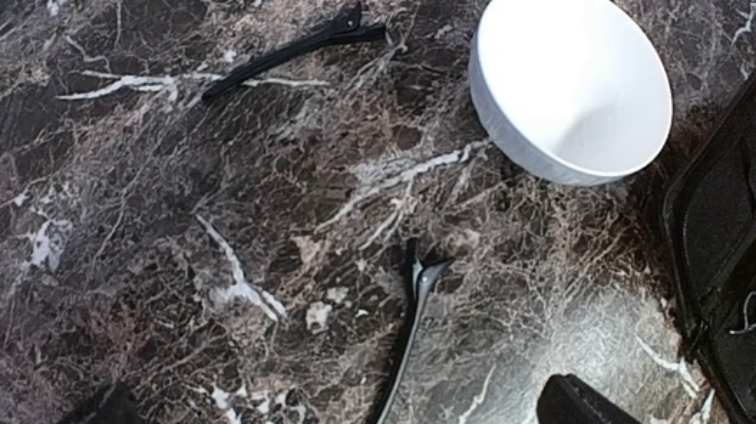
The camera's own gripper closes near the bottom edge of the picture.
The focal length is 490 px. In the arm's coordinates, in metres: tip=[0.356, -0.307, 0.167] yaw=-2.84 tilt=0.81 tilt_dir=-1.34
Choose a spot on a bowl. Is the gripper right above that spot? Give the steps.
Bowl: at (570, 90)
Where the gripper would land: (318, 373)
Offset right in the image ≈ 0.154 m
Offset up in the image ≈ 0.154 m
Image right, in the arm's axes = (cos(yaw), sin(yaw)) = (cos(-2.84), sin(-2.84)) = (-0.955, -0.297)
Image up, in the arm's axes = (-sin(yaw), cos(yaw)) = (0.297, -0.955)
Move = offset right × image right + offset up × image up = 0.154 × (-0.955, -0.297) + 0.154 × (0.297, -0.955) = (-0.101, -0.193) m
Target = tip + move = (0.356, -0.307) + (-0.101, -0.193) = (0.255, -0.500) m
Length of the move = √((-0.101)² + (-0.193)²) = 0.218 m
Lined up (within 0.02 m)? 0.218 ≥ 0.02, so no
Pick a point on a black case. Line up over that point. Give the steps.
Black case: at (733, 205)
Where the gripper would land: (318, 373)
Offset right in the image ≈ 0.278 m
Offset up in the image ≈ 0.077 m
Image right, in the arm's axes = (cos(yaw), sin(yaw)) = (cos(-2.84), sin(-2.84)) = (-0.955, -0.297)
Image up, in the arm's axes = (-sin(yaw), cos(yaw)) = (0.297, -0.955)
Move = offset right × image right + offset up × image up = 0.278 × (-0.955, -0.297) + 0.077 × (0.297, -0.955) = (-0.243, -0.156) m
Target = tip + move = (0.356, -0.307) + (-0.243, -0.156) = (0.113, -0.463) m
Length of the move = √((-0.243)² + (-0.156)²) = 0.289 m
Already lined up (within 0.02 m)? 0.289 ≥ 0.02, so no
